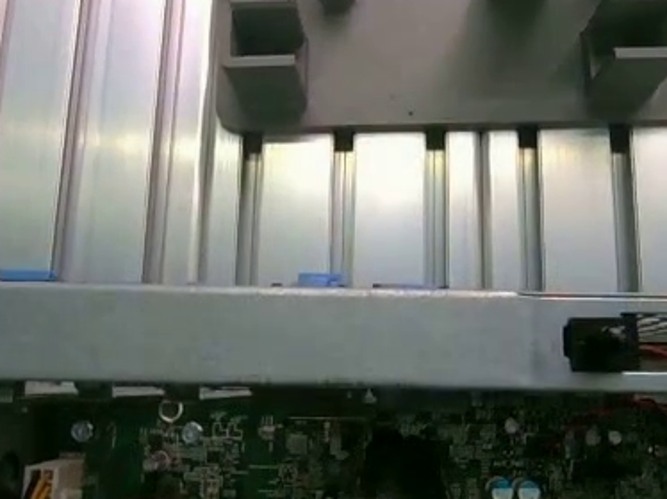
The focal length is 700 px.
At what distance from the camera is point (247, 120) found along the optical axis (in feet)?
1.00

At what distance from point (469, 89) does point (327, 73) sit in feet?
0.21

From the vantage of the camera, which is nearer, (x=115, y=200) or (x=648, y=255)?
(x=648, y=255)

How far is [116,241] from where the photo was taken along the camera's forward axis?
304 mm

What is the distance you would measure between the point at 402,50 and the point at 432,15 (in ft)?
0.07

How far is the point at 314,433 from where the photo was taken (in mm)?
263

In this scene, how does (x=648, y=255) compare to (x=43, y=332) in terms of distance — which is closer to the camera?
(x=43, y=332)

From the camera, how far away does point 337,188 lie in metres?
0.30

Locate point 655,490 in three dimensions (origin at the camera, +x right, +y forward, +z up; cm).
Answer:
(11.7, 24.9, -8.8)

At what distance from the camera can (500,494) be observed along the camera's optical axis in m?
0.25

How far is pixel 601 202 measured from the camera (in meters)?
0.29

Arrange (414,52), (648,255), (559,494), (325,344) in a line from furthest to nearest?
(414,52), (648,255), (559,494), (325,344)

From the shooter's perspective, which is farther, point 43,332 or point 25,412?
point 25,412

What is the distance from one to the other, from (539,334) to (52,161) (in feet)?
0.84

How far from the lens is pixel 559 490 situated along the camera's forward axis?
0.25 metres

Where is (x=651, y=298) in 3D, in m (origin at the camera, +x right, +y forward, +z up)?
(0.055, 0.118, -0.008)

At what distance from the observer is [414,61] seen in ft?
1.00

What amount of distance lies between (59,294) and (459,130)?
0.708ft

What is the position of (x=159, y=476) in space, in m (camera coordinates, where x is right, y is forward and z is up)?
(-0.064, 0.264, -0.084)

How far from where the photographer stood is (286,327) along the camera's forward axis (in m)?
0.12

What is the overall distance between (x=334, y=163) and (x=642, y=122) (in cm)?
13.5

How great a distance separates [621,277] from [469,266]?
0.06m

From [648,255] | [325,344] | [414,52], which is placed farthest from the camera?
[414,52]
